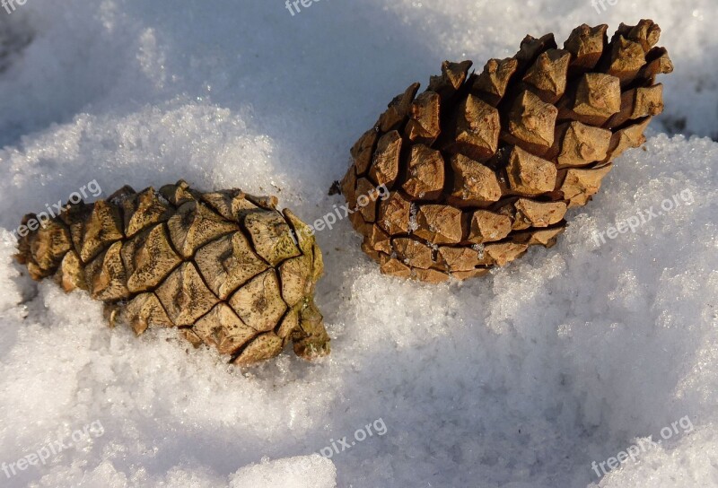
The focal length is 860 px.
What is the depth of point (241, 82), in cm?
18.2
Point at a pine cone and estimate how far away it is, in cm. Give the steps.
Location: (501, 152)
Edges: (363, 240), (665, 49)
Size in the image = sqrt((665 - 363)**2 + (240 - 49)**2) = 357 px
Real size ~ 6.2 cm
Distance = focal length * real size / size in the image = 860 * 6.2 / 357 = 14.9 cm
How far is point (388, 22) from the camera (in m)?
0.19
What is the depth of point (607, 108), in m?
0.14
